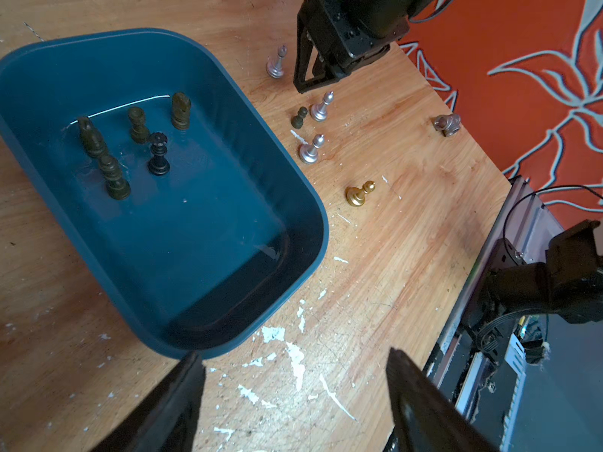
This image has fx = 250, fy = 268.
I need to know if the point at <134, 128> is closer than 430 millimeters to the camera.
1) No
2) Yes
2

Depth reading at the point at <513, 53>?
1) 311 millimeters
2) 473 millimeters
2

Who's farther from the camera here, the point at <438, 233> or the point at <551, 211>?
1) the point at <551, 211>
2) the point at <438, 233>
1

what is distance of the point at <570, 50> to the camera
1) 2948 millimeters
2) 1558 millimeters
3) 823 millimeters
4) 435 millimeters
4

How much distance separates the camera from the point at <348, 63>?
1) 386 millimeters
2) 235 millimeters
2

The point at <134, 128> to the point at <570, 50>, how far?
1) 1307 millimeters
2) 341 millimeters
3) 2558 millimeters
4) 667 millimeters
4

